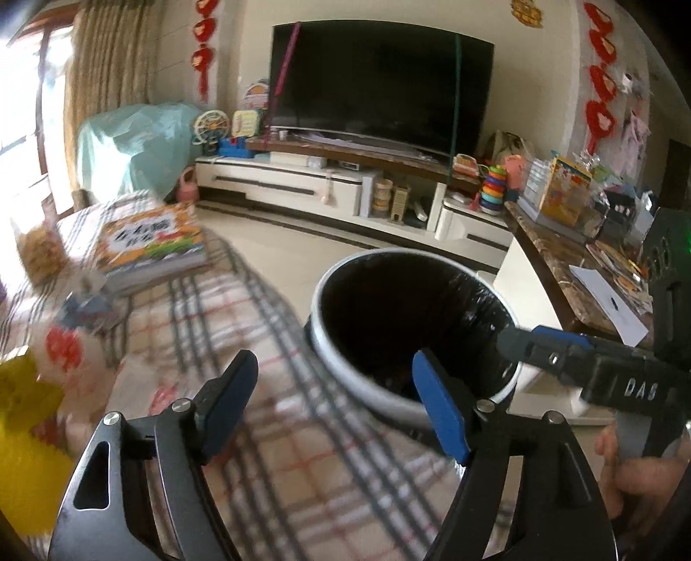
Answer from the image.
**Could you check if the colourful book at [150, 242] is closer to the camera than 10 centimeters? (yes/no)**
No

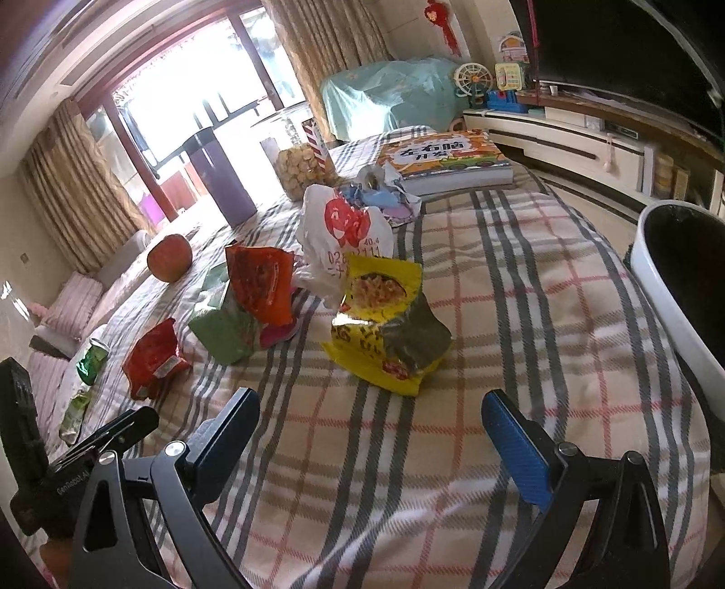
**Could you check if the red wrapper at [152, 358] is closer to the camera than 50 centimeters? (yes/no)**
Yes

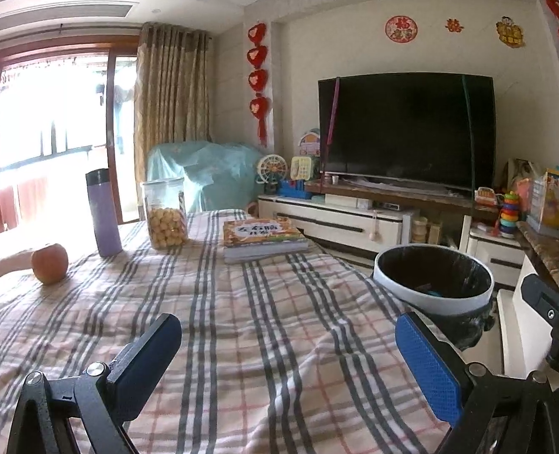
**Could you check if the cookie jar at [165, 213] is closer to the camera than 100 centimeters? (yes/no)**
Yes

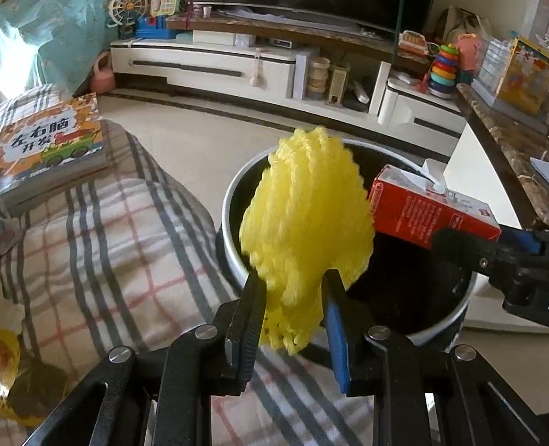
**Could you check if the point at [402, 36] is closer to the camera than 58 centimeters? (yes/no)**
No

